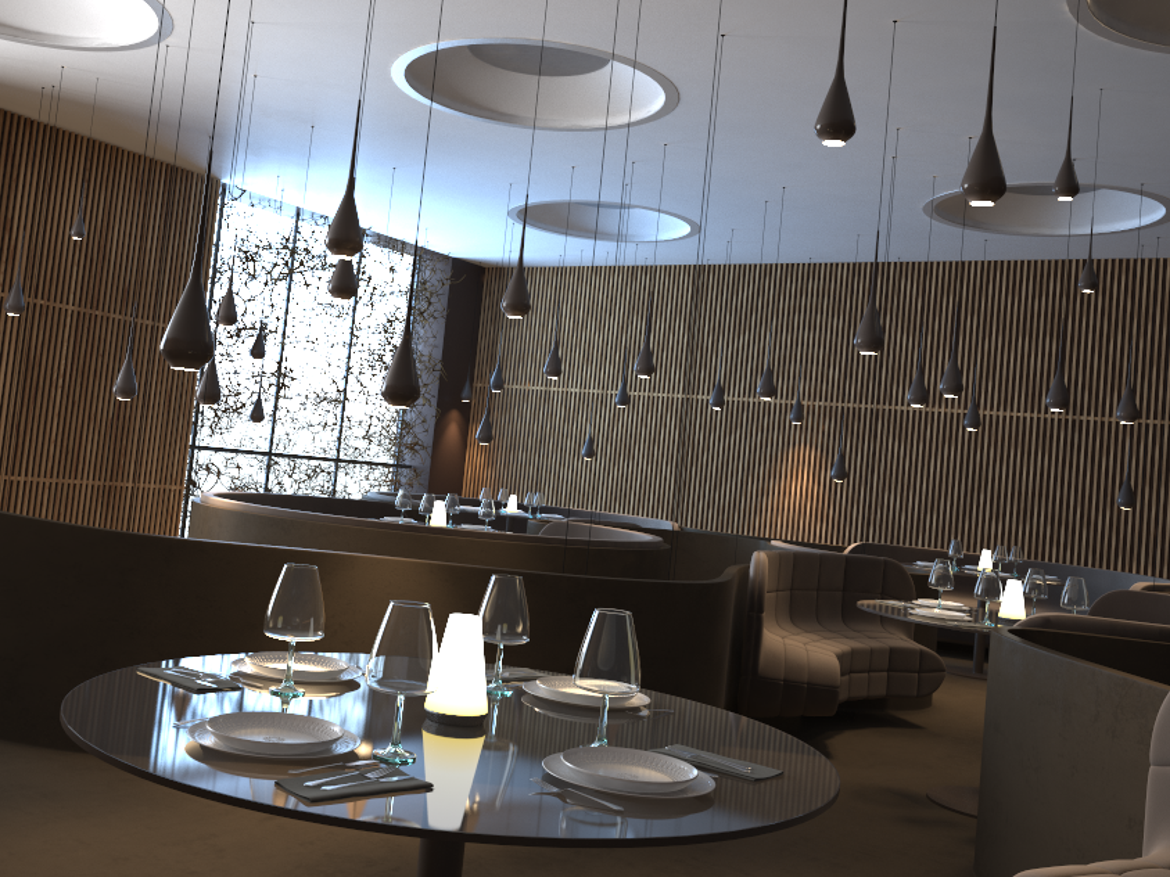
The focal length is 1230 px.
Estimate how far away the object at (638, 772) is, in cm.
235.5
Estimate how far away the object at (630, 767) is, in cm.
235.6
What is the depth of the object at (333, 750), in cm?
236.4
